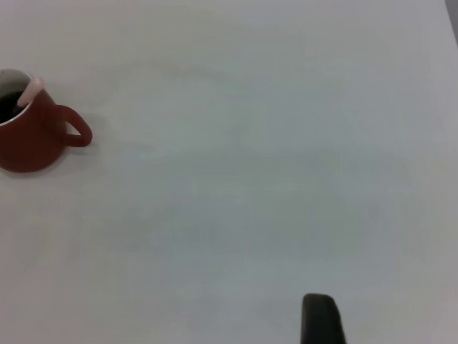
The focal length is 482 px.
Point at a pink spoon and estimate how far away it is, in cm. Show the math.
Location: (29, 93)
Edge pixels: (17, 105), (41, 79)
Size in pixels = sqrt((41 - 17)**2 + (105 - 79)**2) = 35 px
Actual size ~ 3.6 cm
Distance = focal length * actual size / size in pixels = 482 * 3.6 / 35 = 49.6 cm
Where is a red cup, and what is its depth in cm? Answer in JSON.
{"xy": [27, 135], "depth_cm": 50.8}
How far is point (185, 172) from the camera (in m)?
0.565
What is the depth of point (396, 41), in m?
0.662
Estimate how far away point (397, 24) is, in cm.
67.6
